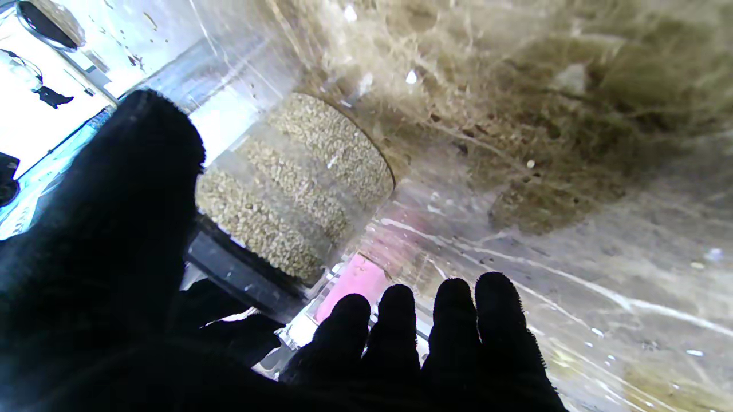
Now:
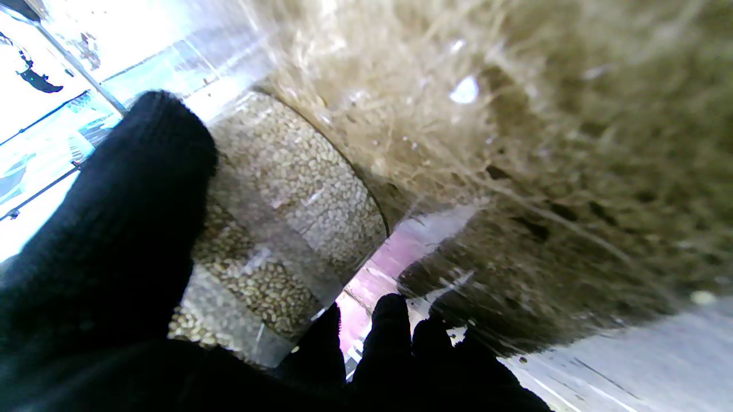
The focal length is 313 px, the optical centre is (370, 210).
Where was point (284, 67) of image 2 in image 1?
[316, 73]
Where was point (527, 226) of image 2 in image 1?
[457, 147]
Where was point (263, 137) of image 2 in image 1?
[305, 117]
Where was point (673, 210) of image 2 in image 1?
[502, 121]
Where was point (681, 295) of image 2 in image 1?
[526, 166]
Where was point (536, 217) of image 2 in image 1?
[458, 140]
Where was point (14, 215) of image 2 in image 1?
hidden
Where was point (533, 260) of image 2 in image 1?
[467, 168]
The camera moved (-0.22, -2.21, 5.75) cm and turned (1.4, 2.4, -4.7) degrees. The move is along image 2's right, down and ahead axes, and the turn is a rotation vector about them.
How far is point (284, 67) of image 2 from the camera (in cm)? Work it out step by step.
In image 1: (316, 73)
Lens distortion: small
Without the rotation = (316, 73) rotated by (-1.4, -2.4, 4.7) degrees = (314, 77)
Disparity in x = 314 - 284 = 30 px
Pixels from centre = 314 - 370 = -56 px
Depth = (focal length * move right - pixels from centre * move ahead) / disparity = (313 * (-0.22) - (-56) * 5.75) / 30 = (-68.86 - (-322)) / 30 = 253.14 / 30 = 8.4 cm
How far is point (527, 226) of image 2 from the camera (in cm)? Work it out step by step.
In image 1: (457, 147)
Lens distortion: small
Without the rotation = (457, 147) rotated by (-1.4, -2.4, 4.7) degrees = (447, 162)
Disparity in x = 447 - 527 = -80 px
Pixels from centre = 447 - 370 = 77 px
Depth = (focal length * move right - pixels from centre * move ahead) / disparity = (313 * (-0.22) - 77 * 5.75) / (-80) = (-68.86 - 442.75) / (-80) = -511.61 / (-80) = 6.4 cm
